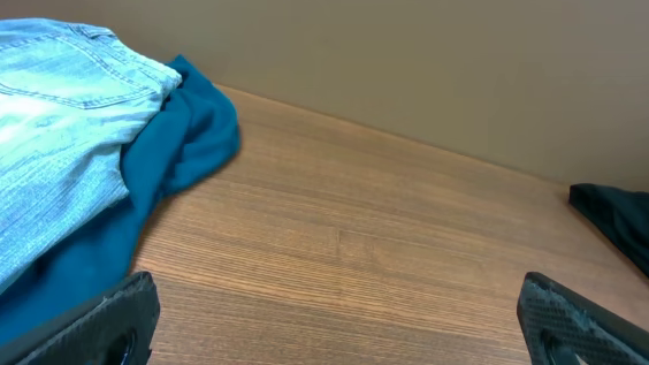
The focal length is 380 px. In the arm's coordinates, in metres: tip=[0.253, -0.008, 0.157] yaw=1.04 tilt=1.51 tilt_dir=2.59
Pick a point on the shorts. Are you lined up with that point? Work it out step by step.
Shorts: at (30, 147)
Going straight down, the gripper lands: below the picture
Offset right in the picture ≈ -0.196 m
Offset up in the picture ≈ 0.170 m
Picture right, in the arm's axes = (cos(yaw), sin(yaw)) = (cos(1.04), sin(1.04)) = (0.506, 0.862)
Picture up, in the arm's axes = (-sin(yaw), cos(yaw)) = (-0.862, 0.506)
Move = offset right × picture right + offset up × picture up = -0.196 × (0.506, 0.862) + 0.170 × (-0.862, 0.506) = (-0.246, -0.083) m
Target = tip + move = (0.253, -0.008) + (-0.246, -0.083) = (0.007, -0.091) m
Length of the move = √((-0.246)² + (-0.083)²) = 0.260 m
Lined up (within 0.02 m)? 0.260 ≥ 0.02, so no
